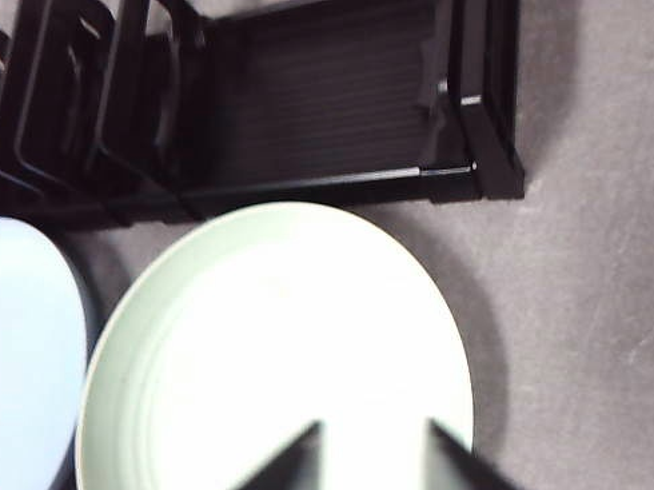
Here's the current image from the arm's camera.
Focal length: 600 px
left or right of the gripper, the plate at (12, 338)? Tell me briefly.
Should be left.
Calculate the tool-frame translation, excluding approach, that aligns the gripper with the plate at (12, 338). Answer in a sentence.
The gripper should go 0.222 m to the left and 0.075 m down.
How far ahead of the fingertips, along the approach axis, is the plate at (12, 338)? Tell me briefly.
Roughly 0.228 m ahead of the tips.
